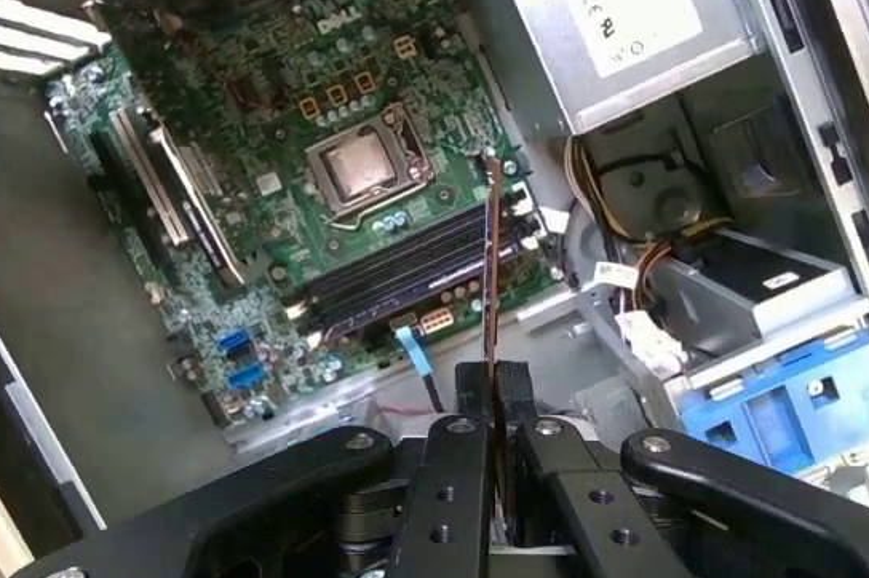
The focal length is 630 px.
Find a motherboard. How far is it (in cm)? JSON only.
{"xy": [283, 162], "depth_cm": 38.5}
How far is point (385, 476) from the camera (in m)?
0.11
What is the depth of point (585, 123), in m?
0.24
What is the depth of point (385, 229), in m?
0.39
